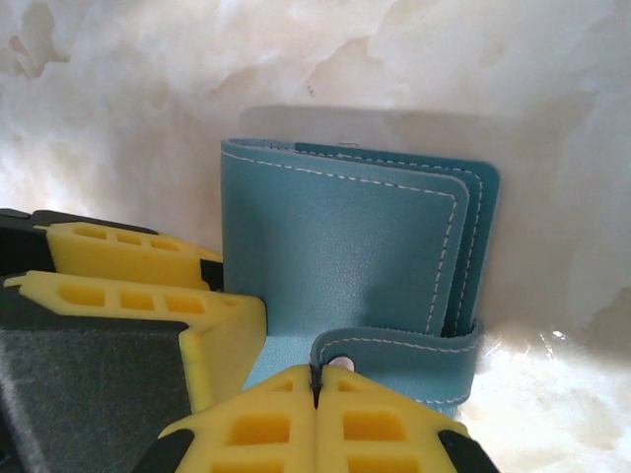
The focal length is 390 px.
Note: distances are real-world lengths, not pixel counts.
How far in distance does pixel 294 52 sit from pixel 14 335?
3.78 inches

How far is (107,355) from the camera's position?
3.09 inches

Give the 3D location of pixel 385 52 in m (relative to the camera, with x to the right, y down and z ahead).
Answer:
(0.018, -0.048, 0.099)

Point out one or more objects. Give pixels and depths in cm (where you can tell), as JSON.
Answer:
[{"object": "clasp strap", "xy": [404, 340], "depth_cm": 9.7}, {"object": "metal snap", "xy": [341, 363]}]

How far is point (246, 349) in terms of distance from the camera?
11.1 centimetres

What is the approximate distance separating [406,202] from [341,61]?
0.147 ft

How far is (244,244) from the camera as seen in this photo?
0.118 meters

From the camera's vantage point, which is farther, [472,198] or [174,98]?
[174,98]

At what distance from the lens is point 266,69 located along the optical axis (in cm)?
11.8

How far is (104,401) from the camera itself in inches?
3.19

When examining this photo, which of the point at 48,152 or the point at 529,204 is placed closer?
the point at 529,204

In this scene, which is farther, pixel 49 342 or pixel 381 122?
pixel 381 122

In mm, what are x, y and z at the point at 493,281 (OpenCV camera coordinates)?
(47, 11, 102)

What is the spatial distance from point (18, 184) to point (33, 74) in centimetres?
6.8

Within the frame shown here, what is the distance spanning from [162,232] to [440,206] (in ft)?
0.393

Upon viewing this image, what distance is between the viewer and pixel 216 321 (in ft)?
0.314

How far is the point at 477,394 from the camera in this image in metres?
0.113

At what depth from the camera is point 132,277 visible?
12.7 cm
